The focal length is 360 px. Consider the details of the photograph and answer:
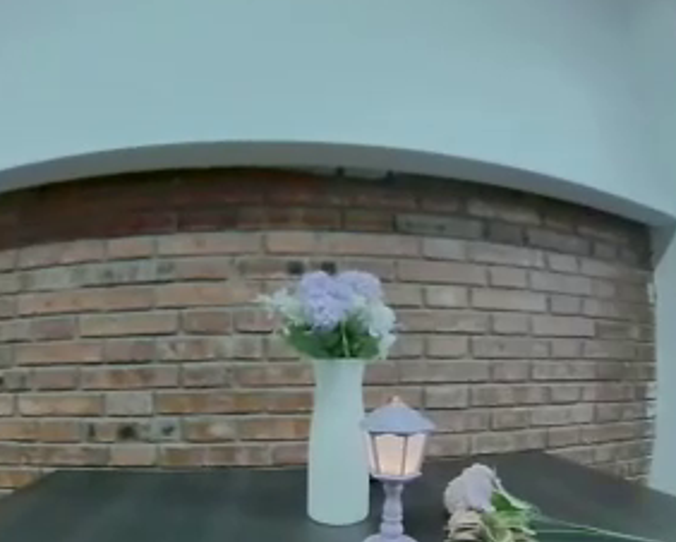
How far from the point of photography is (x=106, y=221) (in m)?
0.767

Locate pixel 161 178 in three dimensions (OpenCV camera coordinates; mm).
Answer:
(-398, -232, 814)

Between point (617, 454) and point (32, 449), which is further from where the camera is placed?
point (617, 454)

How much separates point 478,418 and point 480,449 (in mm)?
78

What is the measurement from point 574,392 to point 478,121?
0.714 metres

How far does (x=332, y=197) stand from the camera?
2.843ft

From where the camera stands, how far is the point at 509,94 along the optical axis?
0.872 meters

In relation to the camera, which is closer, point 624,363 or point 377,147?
point 377,147

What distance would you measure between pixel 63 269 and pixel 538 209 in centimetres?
119.5

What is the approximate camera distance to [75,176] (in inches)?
28.85

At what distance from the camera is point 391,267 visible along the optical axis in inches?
33.37

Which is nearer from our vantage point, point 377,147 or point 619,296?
point 377,147

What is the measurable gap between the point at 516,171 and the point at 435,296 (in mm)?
347

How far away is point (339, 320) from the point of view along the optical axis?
412 mm

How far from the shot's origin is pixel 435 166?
839 mm

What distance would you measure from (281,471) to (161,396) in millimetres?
307

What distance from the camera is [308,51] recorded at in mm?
800

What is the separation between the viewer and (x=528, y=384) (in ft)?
2.746

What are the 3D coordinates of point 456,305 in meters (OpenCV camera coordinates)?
(0.280, 0.074, 0.853)

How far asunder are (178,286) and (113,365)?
8.97 inches

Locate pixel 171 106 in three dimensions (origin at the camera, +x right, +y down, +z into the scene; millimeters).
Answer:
(-327, -354, 717)
